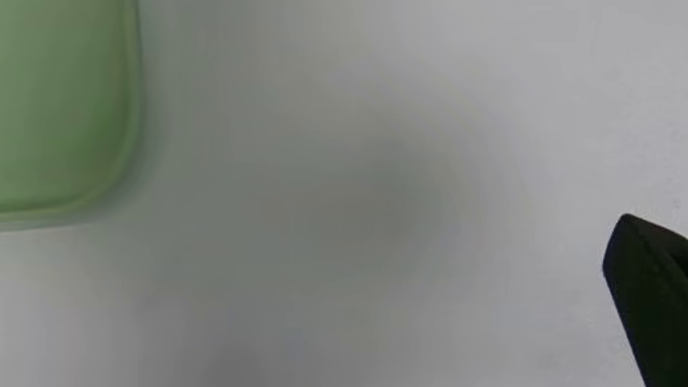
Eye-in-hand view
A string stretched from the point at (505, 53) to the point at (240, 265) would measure 102 millimeters.
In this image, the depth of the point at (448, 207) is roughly 269 millimeters.
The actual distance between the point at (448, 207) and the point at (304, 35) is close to 70 millimeters.
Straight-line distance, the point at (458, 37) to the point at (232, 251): 94 millimeters.
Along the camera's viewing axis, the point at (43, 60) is 288 millimeters out.
